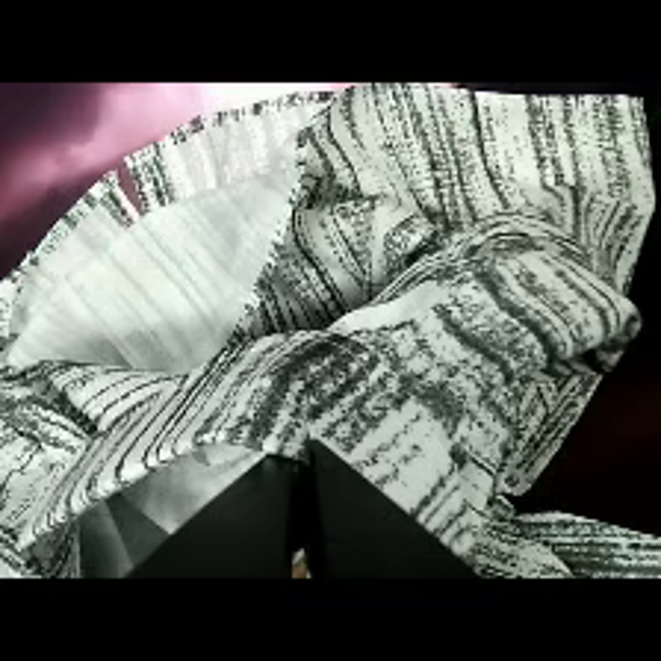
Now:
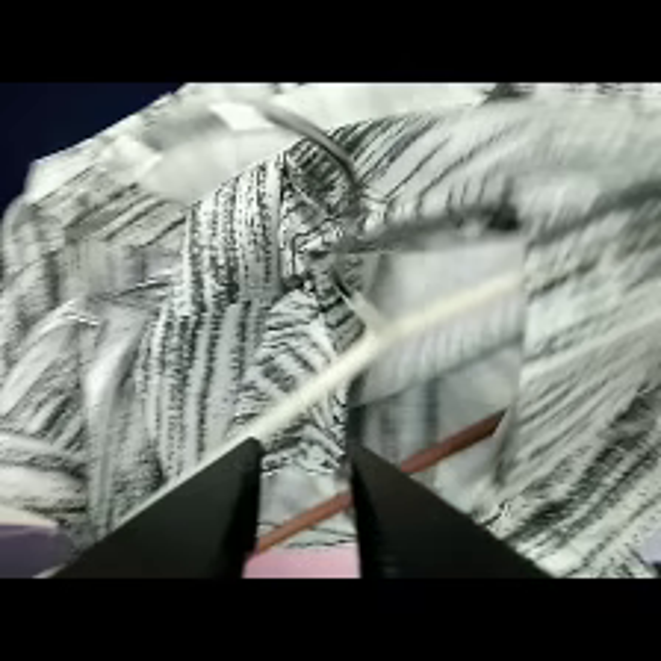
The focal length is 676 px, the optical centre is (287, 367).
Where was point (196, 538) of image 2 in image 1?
on the gripper
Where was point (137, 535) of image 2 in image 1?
on the gripper
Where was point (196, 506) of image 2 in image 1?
on the gripper
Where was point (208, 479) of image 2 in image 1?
on the gripper
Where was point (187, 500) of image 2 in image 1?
on the gripper
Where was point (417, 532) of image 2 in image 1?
on the gripper
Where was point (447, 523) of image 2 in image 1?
on the gripper
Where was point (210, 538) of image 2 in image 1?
on the gripper
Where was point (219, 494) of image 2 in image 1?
on the gripper
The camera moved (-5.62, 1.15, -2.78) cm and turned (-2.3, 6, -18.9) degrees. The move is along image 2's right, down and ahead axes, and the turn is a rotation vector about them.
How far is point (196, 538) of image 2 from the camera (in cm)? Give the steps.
Same point in image 1: it moves with the camera, so can't triangulate
Depth: about 14.2 cm
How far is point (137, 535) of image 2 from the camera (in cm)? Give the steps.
Same point in image 1: it moves with the camera, so can't triangulate
Depth: about 13.9 cm
